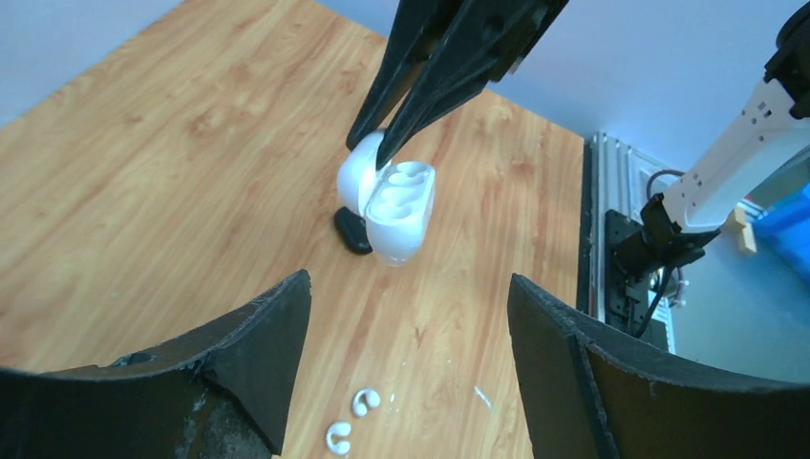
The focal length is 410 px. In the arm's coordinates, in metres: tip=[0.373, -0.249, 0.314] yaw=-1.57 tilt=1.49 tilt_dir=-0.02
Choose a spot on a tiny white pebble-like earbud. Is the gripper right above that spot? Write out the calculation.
Tiny white pebble-like earbud: at (367, 396)
Going straight down, the gripper lands at: (317, 423)
Offset right in the picture ≈ 0.045 m
Offset up in the picture ≈ 0.027 m
Picture right, in the arm's axes = (cos(yaw), sin(yaw)) = (cos(-1.57), sin(-1.57)) = (0.001, -1.000)
Picture up, in the arm's axes = (-sin(yaw), cos(yaw)) = (1.000, 0.001)
Move = offset right * picture right + offset up * picture up = 0.045 * (0.001, -1.000) + 0.027 * (1.000, 0.001) = (0.027, -0.045) m
New position = tip + move = (0.373, -0.249) + (0.027, -0.045) = (0.400, -0.294) m
Length of the move = sqrt(0.027^2 + (-0.045)^2) = 0.052 m
Lined up (within 0.02 m)? 0.052 >= 0.02, so no
